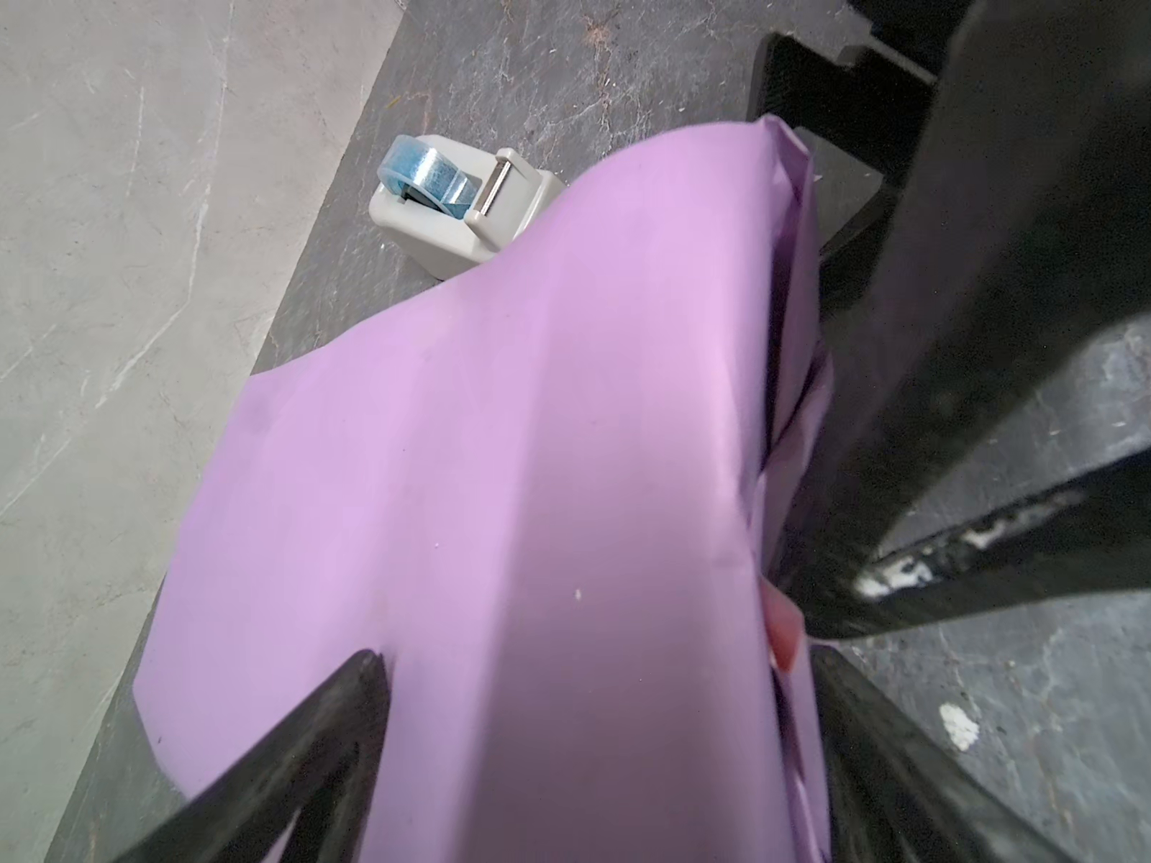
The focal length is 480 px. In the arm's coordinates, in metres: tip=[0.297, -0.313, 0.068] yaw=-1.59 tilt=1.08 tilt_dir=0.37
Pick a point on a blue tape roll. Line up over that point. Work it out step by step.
Blue tape roll: at (429, 176)
Going straight down, the gripper lands at: (591, 689)
Error right in the image ≈ -0.093 m
Error up in the image ≈ 0.204 m
Image right, in the arm's axes = (cos(yaw), sin(yaw)) = (cos(-1.59), sin(-1.59)) = (-0.019, -1.000)
Image up, in the arm's axes = (-sin(yaw), cos(yaw)) = (1.000, -0.019)
Move = error right × image right + error up × image up = -0.093 × (-0.019, -1.000) + 0.204 × (1.000, -0.019) = (0.206, 0.089) m
New position = tip + move = (0.297, -0.313) + (0.206, 0.089) = (0.503, -0.224) m
Distance to move = √(0.206² + 0.089²) = 0.224 m
Lined up before moving (within 0.02 m)? 0.224 ≥ 0.02, so no
